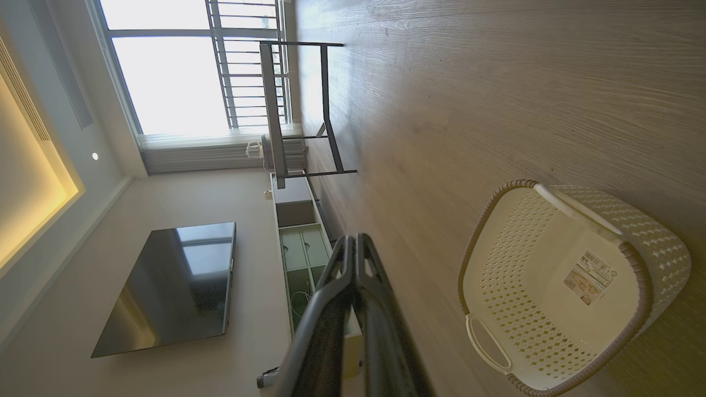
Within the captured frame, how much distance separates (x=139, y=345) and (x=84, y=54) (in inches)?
110.28

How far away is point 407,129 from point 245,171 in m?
2.68

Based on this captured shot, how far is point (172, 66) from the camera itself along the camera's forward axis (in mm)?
2956

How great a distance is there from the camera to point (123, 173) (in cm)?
302.3

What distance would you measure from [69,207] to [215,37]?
217.9 cm

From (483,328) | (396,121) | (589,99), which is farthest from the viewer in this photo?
(396,121)

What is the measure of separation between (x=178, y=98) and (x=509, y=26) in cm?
356.7

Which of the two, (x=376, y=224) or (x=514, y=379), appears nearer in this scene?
(x=514, y=379)

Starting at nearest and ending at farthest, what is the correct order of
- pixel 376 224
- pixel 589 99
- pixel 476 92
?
pixel 589 99, pixel 476 92, pixel 376 224

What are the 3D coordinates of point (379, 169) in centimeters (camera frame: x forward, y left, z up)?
(126.4, -12.8, 13.2)

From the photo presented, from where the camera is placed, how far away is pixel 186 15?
110.08 inches

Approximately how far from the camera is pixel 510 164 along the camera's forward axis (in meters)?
0.56

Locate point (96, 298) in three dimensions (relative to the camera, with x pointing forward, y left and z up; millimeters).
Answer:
(1709, 1664, -659)

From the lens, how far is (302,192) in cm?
242.4

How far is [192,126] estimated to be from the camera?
10.760ft

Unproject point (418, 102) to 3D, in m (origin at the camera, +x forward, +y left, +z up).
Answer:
(0.880, -0.214, 0.308)

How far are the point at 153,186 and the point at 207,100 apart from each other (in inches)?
45.70

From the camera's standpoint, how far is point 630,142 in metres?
0.36

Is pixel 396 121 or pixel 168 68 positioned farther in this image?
pixel 168 68

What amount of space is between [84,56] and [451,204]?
359.5cm

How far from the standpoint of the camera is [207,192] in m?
2.81

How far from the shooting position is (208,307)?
1.63m

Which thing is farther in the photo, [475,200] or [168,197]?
[168,197]
